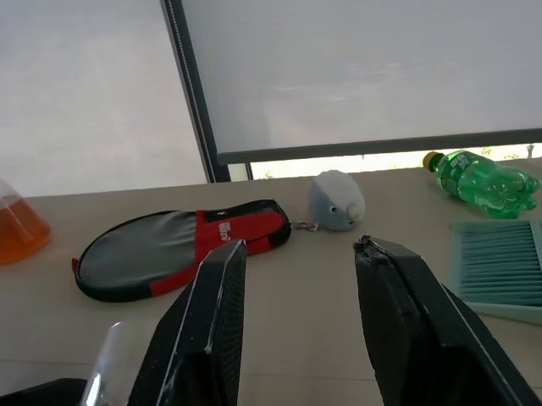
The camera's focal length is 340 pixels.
Which one is closer up, the teal scoop or the green bottle?
A. the green bottle
B. the teal scoop
B
Jaw opening for the small grey toy?
A. 12.3 inches
B. 5.8 inches
C. 2.8 inches
D. 1.3 inches
C
Depth estimate for the small grey toy, please.
A. 15.8 inches
B. 8.7 inches
A
